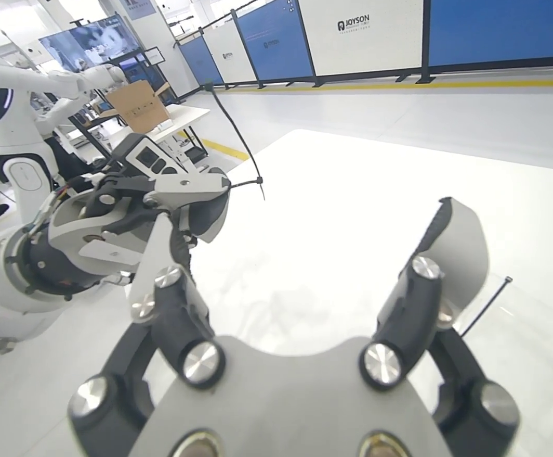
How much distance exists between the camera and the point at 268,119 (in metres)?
2.541

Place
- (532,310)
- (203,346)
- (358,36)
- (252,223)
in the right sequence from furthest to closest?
(358,36), (252,223), (532,310), (203,346)

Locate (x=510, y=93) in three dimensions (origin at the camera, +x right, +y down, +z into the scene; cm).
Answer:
(161.1, -92.4, 134.7)

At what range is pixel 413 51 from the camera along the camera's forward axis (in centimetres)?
181.6

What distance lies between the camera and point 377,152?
0.481m

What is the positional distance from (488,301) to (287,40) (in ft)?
11.382

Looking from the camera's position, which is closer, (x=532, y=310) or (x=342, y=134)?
(x=532, y=310)

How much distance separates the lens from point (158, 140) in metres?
1.354

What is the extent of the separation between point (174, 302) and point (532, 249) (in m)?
0.369

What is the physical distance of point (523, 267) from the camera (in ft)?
0.782

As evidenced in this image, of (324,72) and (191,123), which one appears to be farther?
(324,72)

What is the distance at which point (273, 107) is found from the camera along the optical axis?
2.749 metres

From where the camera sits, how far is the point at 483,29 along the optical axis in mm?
1412

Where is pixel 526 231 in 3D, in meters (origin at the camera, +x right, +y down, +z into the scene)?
(0.310, 0.003, 0.259)

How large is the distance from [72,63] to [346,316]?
5.797m

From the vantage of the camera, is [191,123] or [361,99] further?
[361,99]

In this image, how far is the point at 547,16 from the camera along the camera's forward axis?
116.4 cm

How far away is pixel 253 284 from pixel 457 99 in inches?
82.73

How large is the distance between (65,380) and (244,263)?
1467 millimetres

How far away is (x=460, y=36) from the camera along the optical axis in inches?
60.08

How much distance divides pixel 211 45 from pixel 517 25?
4.137m

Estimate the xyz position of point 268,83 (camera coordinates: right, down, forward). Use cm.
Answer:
(-9.5, -228.2, 344.4)

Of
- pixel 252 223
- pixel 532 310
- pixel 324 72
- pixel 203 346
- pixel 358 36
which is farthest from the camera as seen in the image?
pixel 324 72
